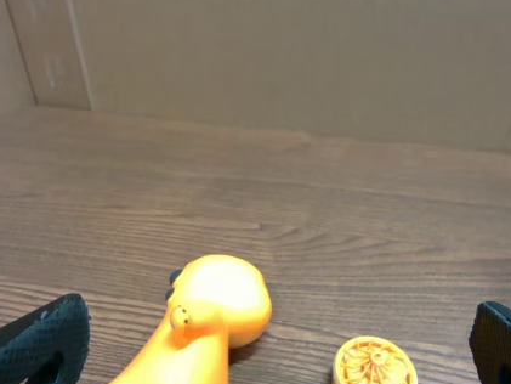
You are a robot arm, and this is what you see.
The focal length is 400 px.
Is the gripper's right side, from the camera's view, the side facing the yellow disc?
yes
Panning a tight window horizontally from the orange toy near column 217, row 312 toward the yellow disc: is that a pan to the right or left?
right
